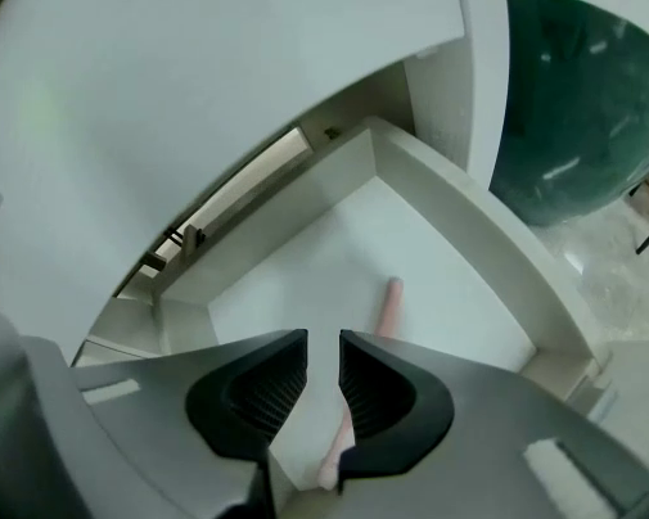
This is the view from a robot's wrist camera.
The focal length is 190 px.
Of pixel (318,364) and the white drawer at (477,231), the more distant from the viewpoint is pixel (318,364).
Going straight from the white drawer at (477,231) to pixel (318,364) covers 5.8 in.
The z-distance from the camera to pixel (323,244) is 6.6 in.
Pixel (229,266) and pixel (311,226) sit about 3.3 in from each other.
